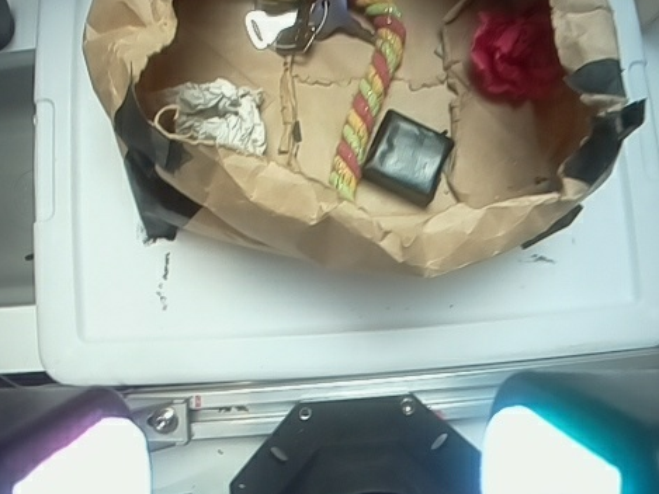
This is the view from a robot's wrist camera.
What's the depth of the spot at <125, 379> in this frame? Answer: 28 cm
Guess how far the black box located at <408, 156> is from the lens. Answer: 28 cm
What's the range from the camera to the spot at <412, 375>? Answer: 28 cm
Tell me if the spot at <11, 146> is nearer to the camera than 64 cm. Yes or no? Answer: Yes
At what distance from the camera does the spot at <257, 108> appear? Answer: 29 cm
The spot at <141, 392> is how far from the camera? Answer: 28 cm
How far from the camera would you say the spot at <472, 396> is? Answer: 28 cm
